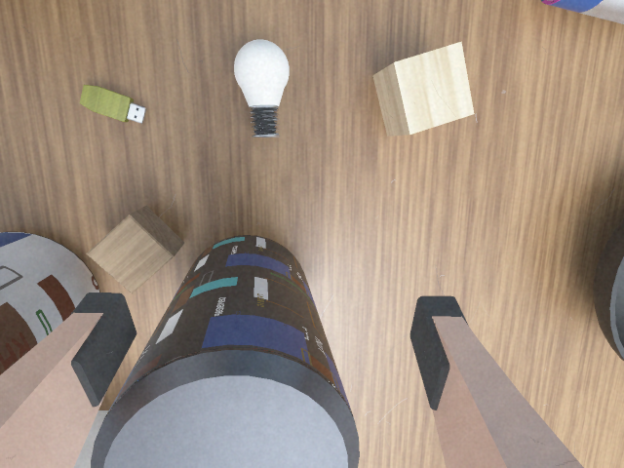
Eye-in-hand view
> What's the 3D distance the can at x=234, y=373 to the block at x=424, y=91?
The can at x=234, y=373 and the block at x=424, y=91 sit about 0.141 m from each other.
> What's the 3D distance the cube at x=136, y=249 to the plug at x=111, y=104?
The cube at x=136, y=249 and the plug at x=111, y=104 sit about 0.068 m from each other.
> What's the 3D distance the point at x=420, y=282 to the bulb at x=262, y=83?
The point at x=420, y=282 and the bulb at x=262, y=83 sit about 0.140 m from each other.
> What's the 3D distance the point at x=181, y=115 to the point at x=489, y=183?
The point at x=181, y=115 and the point at x=489, y=183 sit about 0.170 m from each other.
